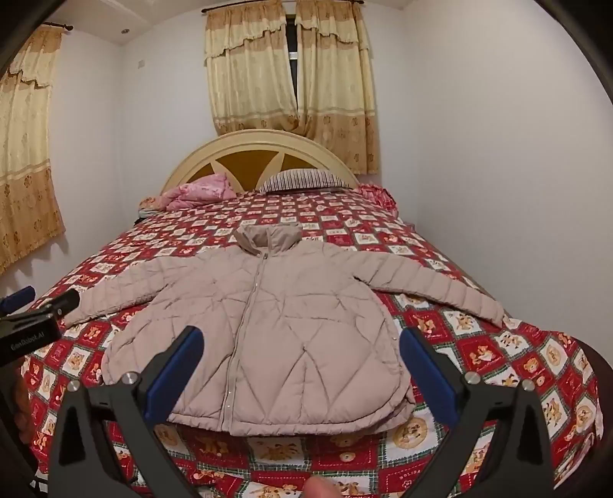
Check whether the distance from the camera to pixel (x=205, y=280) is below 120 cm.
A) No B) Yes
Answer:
B)
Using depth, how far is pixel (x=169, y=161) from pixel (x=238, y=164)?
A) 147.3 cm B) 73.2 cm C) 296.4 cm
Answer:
B)
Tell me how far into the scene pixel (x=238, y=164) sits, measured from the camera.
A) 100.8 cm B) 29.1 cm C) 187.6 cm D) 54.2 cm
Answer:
C)
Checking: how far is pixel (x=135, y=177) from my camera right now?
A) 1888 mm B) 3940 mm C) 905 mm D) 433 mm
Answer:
A)
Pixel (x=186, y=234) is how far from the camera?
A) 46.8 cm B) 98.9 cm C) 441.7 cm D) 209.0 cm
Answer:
B)
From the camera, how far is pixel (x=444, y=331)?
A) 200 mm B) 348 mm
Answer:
B)
